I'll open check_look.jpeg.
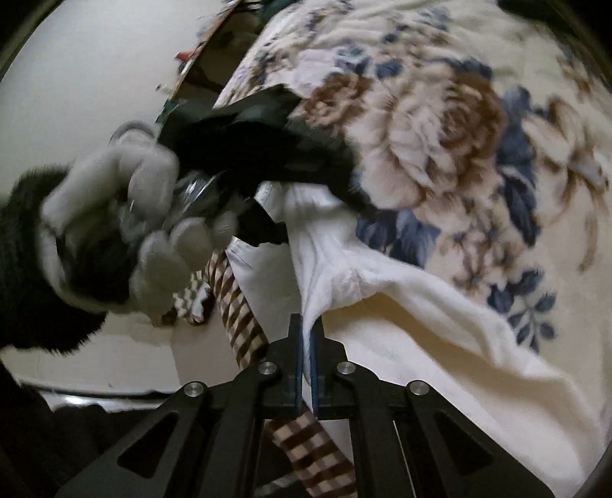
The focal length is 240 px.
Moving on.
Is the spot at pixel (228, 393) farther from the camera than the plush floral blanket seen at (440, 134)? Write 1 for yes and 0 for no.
0
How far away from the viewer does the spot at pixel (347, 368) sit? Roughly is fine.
approximately 81 mm
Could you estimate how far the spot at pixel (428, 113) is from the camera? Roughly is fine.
approximately 150 mm
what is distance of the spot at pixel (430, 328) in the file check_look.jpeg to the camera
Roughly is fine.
approximately 135 mm
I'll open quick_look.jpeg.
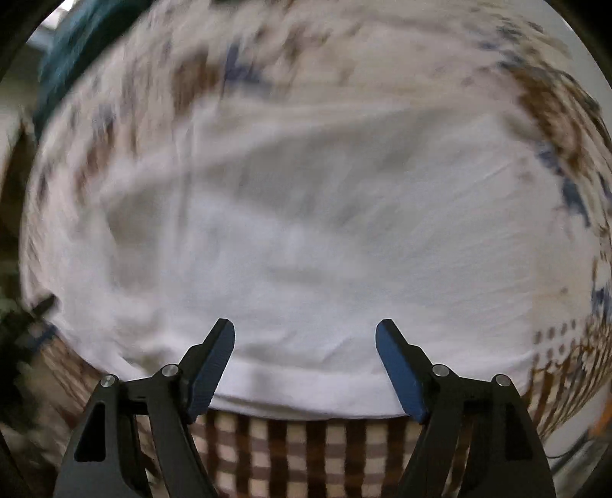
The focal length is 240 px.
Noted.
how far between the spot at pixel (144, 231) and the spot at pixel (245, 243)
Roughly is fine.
approximately 89 mm
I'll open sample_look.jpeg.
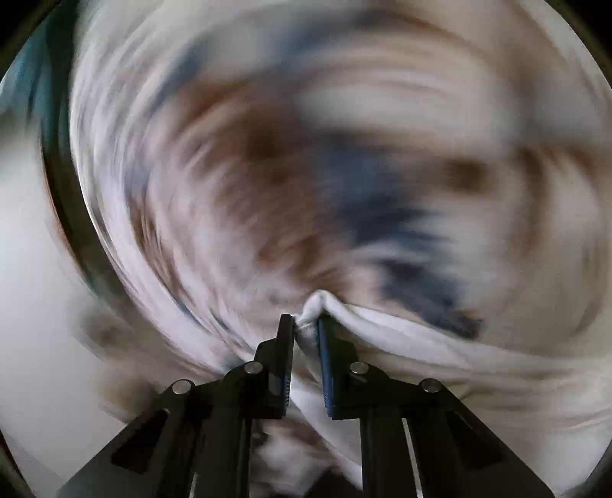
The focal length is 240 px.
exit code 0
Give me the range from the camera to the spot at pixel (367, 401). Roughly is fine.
approximately 63 mm
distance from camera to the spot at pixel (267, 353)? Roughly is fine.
approximately 90 mm
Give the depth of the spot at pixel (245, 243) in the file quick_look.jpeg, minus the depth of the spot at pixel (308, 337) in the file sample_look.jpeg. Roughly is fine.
28 mm
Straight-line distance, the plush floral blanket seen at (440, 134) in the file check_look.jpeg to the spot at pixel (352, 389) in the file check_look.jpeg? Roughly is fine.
approximately 181 mm
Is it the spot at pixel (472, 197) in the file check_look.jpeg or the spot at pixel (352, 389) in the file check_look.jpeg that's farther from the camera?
the spot at pixel (472, 197) in the file check_look.jpeg
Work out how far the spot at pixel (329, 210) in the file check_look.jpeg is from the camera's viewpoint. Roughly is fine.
approximately 197 mm
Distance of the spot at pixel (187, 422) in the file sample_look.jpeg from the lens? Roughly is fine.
approximately 53 mm
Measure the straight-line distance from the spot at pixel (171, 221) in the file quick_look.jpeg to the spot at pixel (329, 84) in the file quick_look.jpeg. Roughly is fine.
approximately 136 mm
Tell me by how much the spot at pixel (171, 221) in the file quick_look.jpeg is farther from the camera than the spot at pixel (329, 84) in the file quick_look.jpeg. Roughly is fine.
approximately 28 mm
